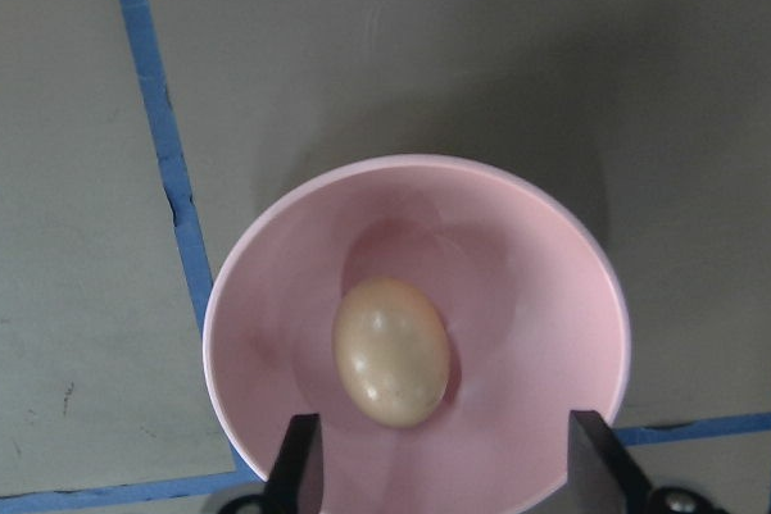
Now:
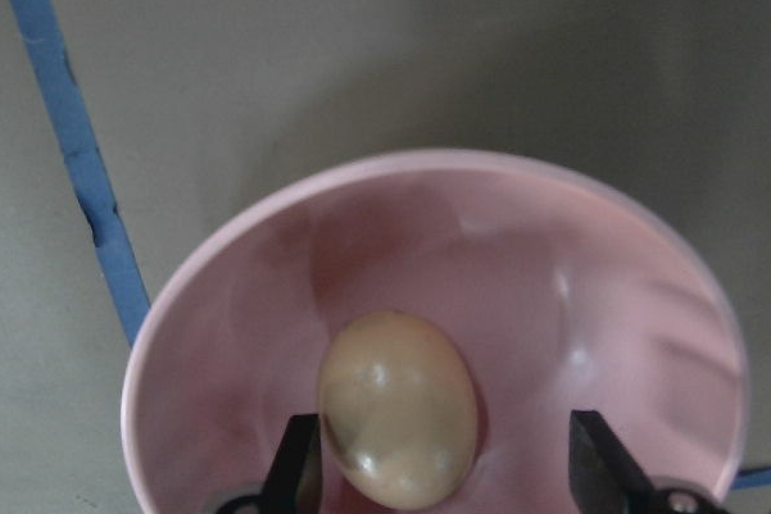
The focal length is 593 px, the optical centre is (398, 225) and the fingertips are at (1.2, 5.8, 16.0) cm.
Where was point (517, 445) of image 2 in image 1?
[482, 387]
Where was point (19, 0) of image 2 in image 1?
[138, 50]
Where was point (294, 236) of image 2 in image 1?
[321, 217]
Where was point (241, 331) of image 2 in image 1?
[281, 287]
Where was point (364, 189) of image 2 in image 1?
[372, 184]
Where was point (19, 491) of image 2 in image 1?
[96, 422]
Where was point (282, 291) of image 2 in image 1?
[312, 259]
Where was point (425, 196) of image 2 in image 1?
[415, 191]
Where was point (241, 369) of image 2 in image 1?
[279, 317]
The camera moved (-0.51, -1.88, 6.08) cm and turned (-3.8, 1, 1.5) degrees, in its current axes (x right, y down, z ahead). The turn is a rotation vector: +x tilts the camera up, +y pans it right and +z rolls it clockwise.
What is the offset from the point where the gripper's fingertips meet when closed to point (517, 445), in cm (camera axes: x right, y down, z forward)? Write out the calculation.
Match in image 1: (482, 387)
Lens distortion: small
Without the rotation = (482, 387) rotated by (3.8, -1, -1.5) degrees = (474, 343)
Disparity in y = 343 - 445 = -102 px
Pixels from centre = 343 - 225 = 118 px
Depth = (focal length × move down - pixels from centre × move ahead) / disparity = (593 × (-1.88) - 118 × 6.08) / (-102) = (-1114.84 - 717.44) / (-102) = -1832.28 / (-102) = 18.0 cm
Right of the camera = (x - centre x) × depth / focal length = (517 - 398) × 18.0 / 593 = 3.6 cm
Down from the camera = (y - centre y) × depth / focal length = (445 - 225) × 18.0 / 593 = 6.7 cm
From the fingertips = (right, down, depth) - fingertips = (3.6, 6.7, 18.0) - (1.2, 5.8, 16.0) = (2.4, 0.9, 2.0) cm
If I closed now, would that point be between the fingertips? no
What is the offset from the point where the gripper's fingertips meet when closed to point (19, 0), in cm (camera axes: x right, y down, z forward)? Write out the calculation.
Match in image 1: (138, 50)
Lens distortion: small
Without the rotation = (138, 50) rotated by (3.8, -1, -1.5) degrees = (115, 12)
Disparity in x = 115 - 19 = 96 px
Pixels from centre = 115 - 398 = -283 px
Depth = (focal length × move right - pixels from centre × move ahead) / disparity = (593 × (-0.51) - (-283) × 6.08) / 96 = (-302.43 - (-1720.64)) / 96 = 1418.21 / 96 = 14.8 cm
Right of the camera = (x - centre x) × depth / focal length = (19 - 398) × 14.8 / 593 = -9.5 cm
Down from the camera = (y - centre y) × depth / focal length = (0 - 225) × 14.8 / 593 = -5.6 cm
From the fingertips = (right, down, depth) - fingertips = (-9.5, -5.6, 14.8) - (1.2, 5.8, 16.0) = (-10.7, -11.4, -1.2) cm
If I closed now, would that point be between the fingertips? no
